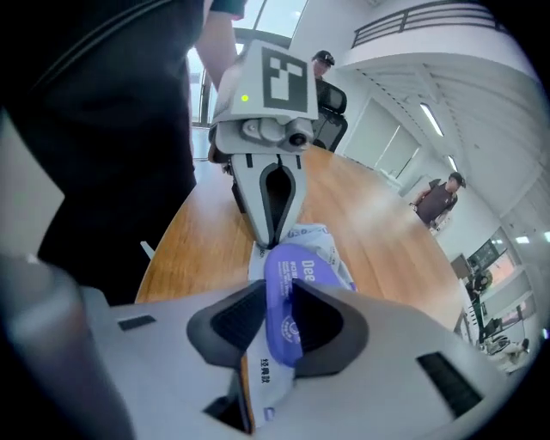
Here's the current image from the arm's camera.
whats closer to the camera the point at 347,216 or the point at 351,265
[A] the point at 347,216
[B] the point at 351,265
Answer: B
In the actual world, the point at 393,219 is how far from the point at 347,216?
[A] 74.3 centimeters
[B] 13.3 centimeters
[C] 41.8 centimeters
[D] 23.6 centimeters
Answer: D
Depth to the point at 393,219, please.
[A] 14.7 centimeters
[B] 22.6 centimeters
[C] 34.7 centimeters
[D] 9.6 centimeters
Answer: C
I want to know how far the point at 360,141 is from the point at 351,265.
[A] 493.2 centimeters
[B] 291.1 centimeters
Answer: A
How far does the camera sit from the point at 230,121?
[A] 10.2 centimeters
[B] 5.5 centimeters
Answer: A
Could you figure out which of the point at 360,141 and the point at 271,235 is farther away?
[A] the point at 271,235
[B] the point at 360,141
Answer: B
